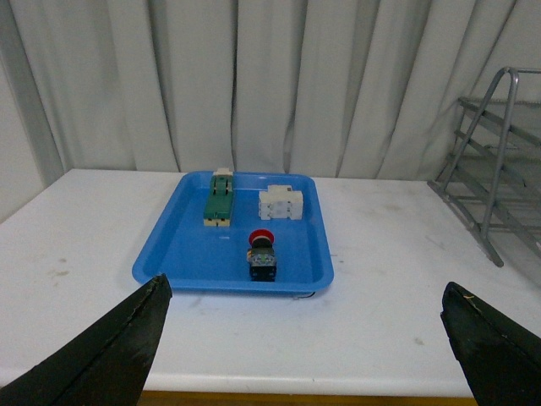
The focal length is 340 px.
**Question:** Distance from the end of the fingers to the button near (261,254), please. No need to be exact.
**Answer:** The separation between the fingertips and the button near (261,254) measures 363 mm.

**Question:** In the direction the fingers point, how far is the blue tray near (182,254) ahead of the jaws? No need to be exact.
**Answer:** The forward distance from the fingertips along the tool axis to the blue tray near (182,254) is 327 mm.

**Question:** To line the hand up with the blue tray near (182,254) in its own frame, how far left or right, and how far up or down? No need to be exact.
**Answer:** Aligning the claw with the blue tray near (182,254) in gripper coordinates takes 140 mm left and 244 mm down.

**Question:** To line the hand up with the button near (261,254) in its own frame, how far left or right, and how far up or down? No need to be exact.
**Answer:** The alignment correction needed for the button near (261,254) in gripper coordinates is 20 mm left and 216 mm down.

